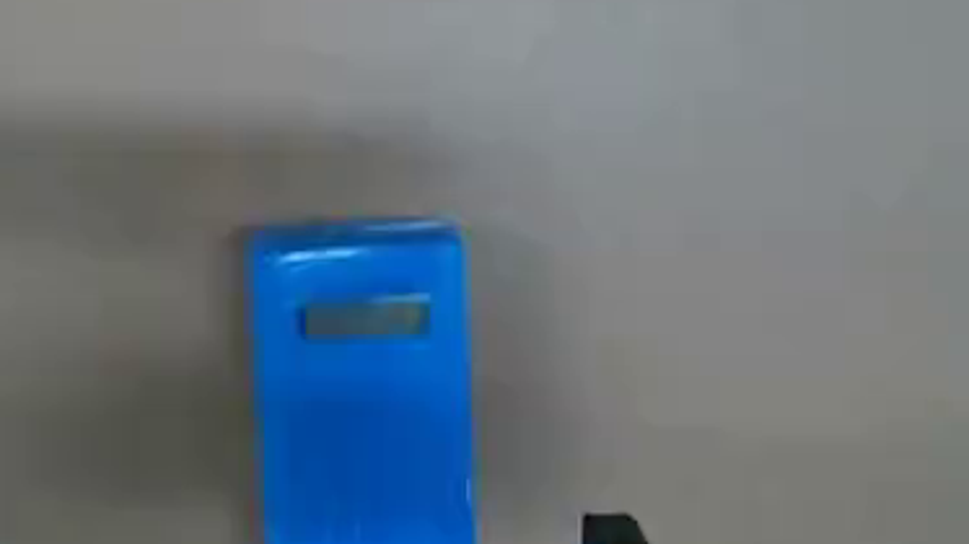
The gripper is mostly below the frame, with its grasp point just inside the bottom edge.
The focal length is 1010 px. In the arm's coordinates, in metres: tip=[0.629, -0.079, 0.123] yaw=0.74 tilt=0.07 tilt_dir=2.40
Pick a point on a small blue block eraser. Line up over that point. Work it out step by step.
Small blue block eraser: pixel (353, 441)
Going straight down, the gripper lands at: (318, 384)
Error right in the picture ≈ 0.008 m
Error up in the picture ≈ -0.014 m
Picture right, in the arm's axes = (cos(yaw), sin(yaw)) = (cos(0.74), sin(0.74)) = (0.738, 0.674)
Picture up, in the arm's axes = (-sin(yaw), cos(yaw)) = (-0.674, 0.738)
Move = error right × picture right + error up × picture up = 0.008 × (0.738, 0.674) + (-0.014) × (-0.674, 0.738) = (0.015, -0.005) m
New position = tip + move = (0.629, -0.079) + (0.015, -0.005) = (0.644, -0.084) m
Length of the move = √(0.015² + (-0.005)²) = 0.016 m
Lined up already (within 0.02 m)? 0.016 < 0.02, so yes
